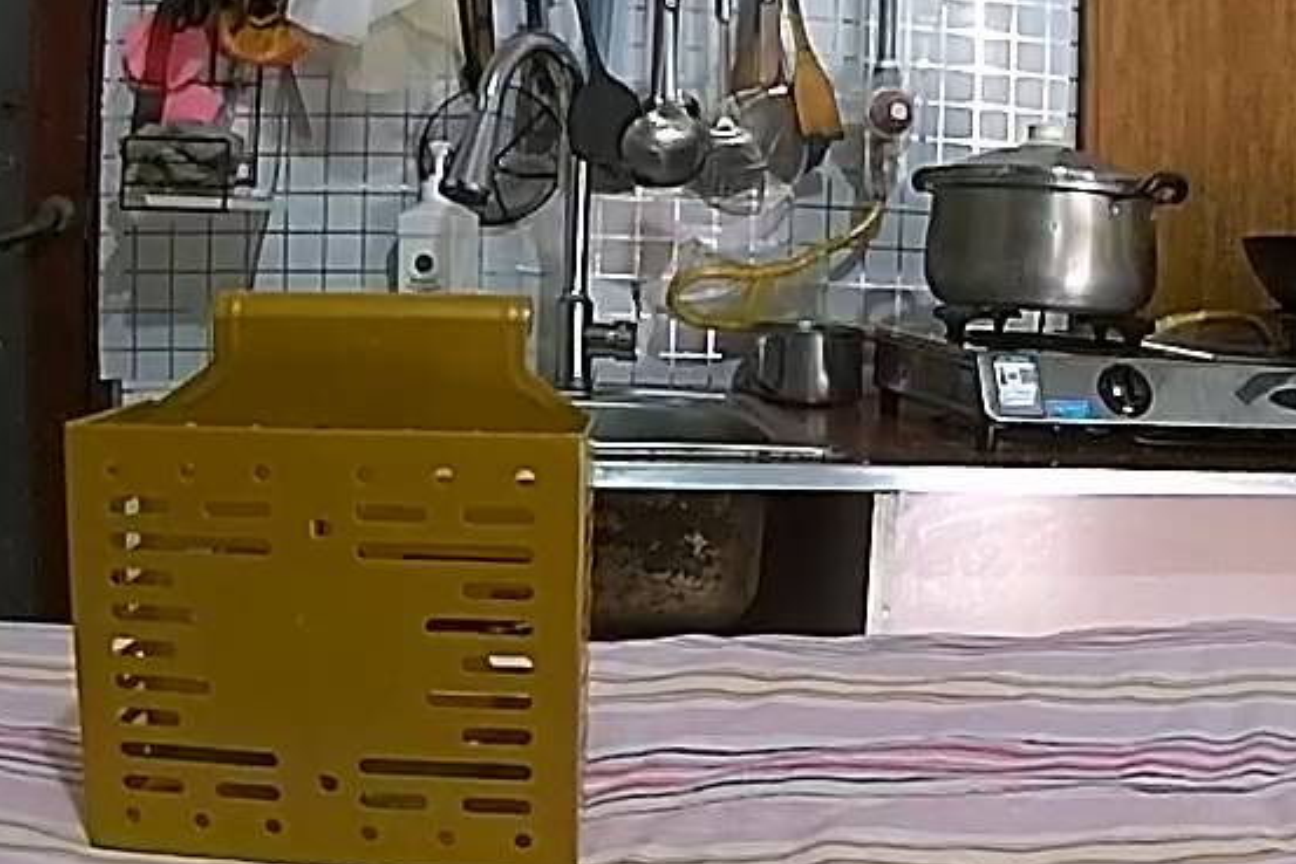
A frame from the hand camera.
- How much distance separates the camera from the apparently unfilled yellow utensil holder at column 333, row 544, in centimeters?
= 39.5
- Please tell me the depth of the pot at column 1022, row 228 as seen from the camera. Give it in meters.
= 1.385
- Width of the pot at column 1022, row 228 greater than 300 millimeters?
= no
